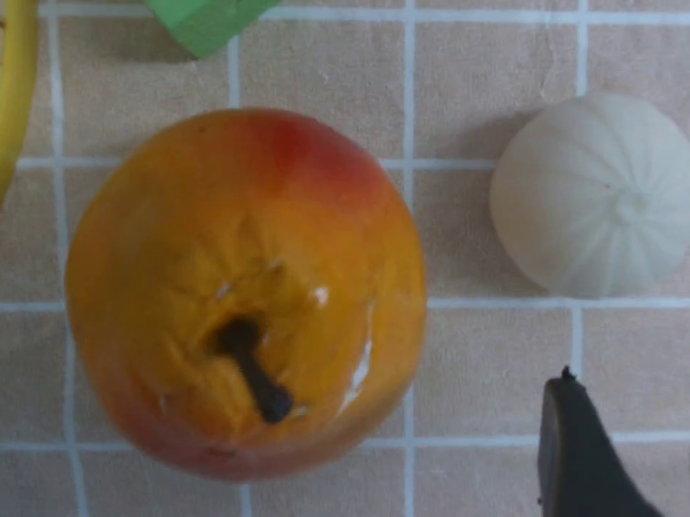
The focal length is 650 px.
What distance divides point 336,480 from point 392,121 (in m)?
0.107

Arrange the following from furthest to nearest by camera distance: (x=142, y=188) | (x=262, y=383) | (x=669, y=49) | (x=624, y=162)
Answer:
(x=669, y=49) → (x=624, y=162) → (x=142, y=188) → (x=262, y=383)

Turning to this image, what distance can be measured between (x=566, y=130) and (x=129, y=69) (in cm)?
11.9

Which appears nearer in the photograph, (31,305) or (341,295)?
(341,295)

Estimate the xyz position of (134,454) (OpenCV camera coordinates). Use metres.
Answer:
(-0.062, 0.058, 0.196)

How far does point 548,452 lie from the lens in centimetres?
9.0

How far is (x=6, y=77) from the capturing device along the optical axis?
0.174 metres

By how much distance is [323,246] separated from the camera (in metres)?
0.109

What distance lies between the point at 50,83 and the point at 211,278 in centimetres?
11.5

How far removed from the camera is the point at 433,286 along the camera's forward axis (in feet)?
0.617

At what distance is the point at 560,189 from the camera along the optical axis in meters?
0.151

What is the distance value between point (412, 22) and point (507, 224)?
6.4cm

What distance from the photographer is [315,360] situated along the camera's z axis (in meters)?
0.105

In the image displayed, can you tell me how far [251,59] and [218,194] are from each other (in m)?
0.086

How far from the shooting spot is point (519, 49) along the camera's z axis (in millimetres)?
183

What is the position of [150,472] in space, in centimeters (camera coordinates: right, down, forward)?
(-5.7, 6.3, 19.6)

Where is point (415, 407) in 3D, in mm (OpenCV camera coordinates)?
(21, 44, 191)

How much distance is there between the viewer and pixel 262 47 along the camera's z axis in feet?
0.608

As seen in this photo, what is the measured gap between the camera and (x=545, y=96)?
0.184 metres

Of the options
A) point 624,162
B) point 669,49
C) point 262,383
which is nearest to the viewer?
point 262,383

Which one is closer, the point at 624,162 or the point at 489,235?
the point at 624,162

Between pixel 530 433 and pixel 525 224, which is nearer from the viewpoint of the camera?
pixel 525 224

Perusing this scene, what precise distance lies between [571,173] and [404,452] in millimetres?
95
